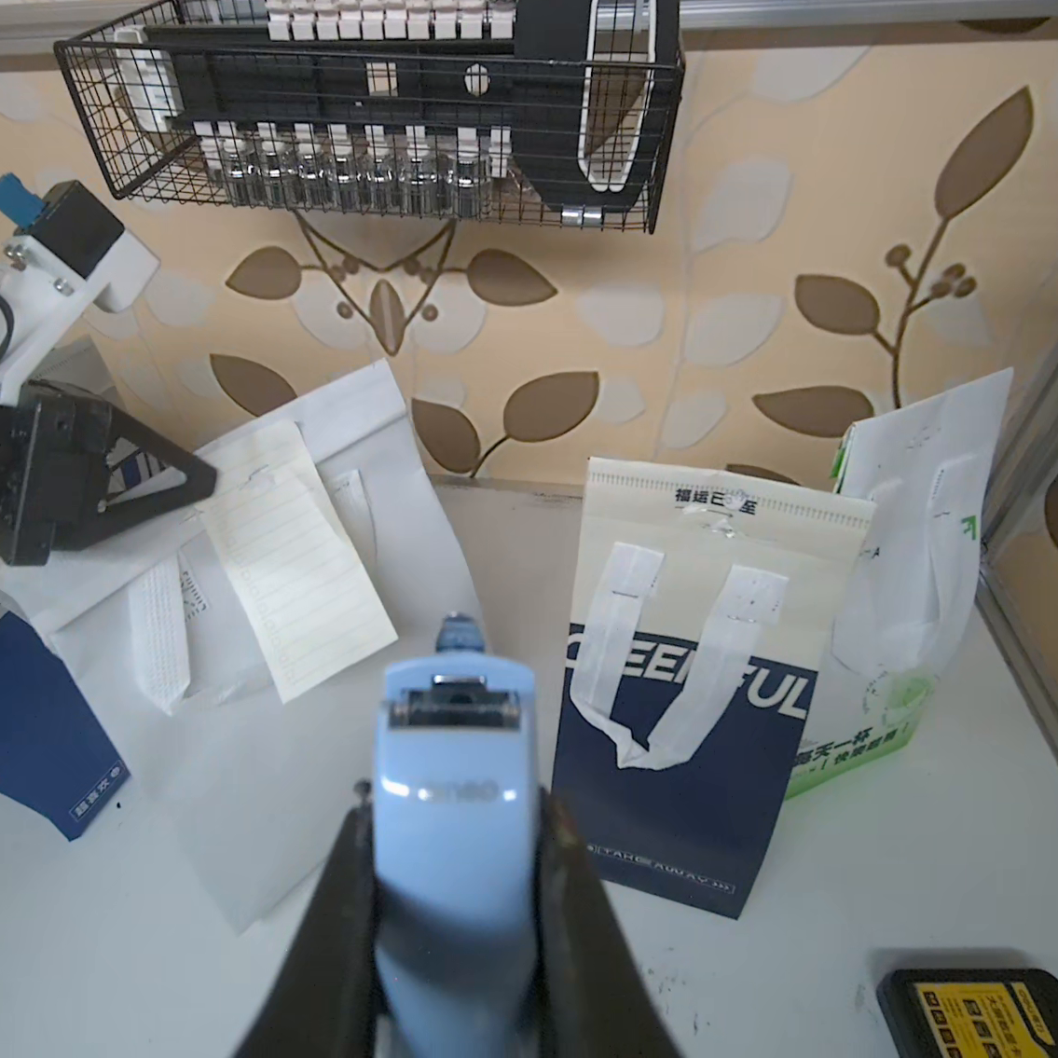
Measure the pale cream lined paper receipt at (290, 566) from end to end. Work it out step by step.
True size ≈ 13.1 cm
Endpoints: (231, 442), (340, 669)
Size in pixels = √((340 − 231)² + (669 − 442)²) = 252 px
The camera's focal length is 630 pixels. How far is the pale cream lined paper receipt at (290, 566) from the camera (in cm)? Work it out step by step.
Depth = focal length × true size ÷ size in pixels = 630 × 13.1 ÷ 252 = 32.8 cm
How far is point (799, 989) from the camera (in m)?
0.360
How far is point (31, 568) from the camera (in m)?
0.300
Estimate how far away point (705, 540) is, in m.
0.293
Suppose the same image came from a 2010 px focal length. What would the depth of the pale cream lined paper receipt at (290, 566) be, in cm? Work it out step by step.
Depth = focal length × true size ÷ size in pixels = 2010 × 13.1 ÷ 252 = 104.5 cm
